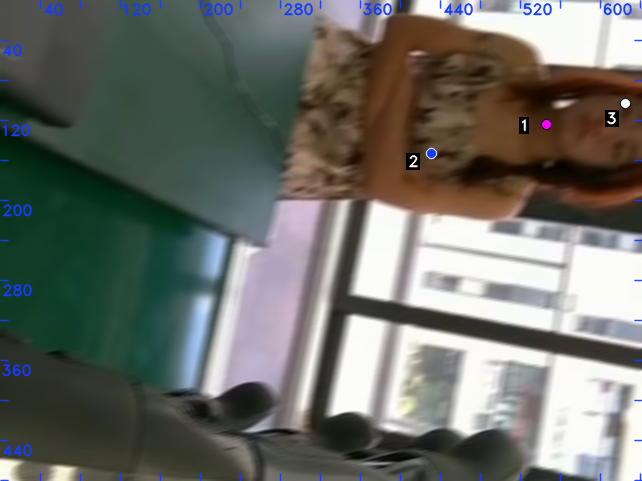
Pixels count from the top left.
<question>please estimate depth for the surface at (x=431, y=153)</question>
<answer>about 113.3 centimetres</answer>
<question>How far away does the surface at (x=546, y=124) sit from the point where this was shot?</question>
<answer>about 106.7 centimetres</answer>
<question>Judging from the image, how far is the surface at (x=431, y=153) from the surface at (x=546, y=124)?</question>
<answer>about 19.4 centimetres</answer>
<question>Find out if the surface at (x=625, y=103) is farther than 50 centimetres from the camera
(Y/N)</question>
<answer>Y</answer>
